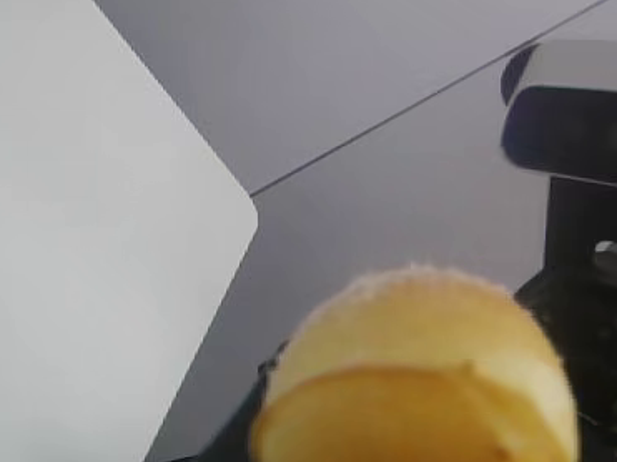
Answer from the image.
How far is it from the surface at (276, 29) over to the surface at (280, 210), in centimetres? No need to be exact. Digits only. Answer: 26
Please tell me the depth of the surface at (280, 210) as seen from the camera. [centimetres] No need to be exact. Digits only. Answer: 110
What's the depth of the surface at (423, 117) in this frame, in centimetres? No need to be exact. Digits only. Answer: 98
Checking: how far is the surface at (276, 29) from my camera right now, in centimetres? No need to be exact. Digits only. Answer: 95
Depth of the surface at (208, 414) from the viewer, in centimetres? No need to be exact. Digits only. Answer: 131
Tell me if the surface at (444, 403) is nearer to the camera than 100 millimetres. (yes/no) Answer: yes
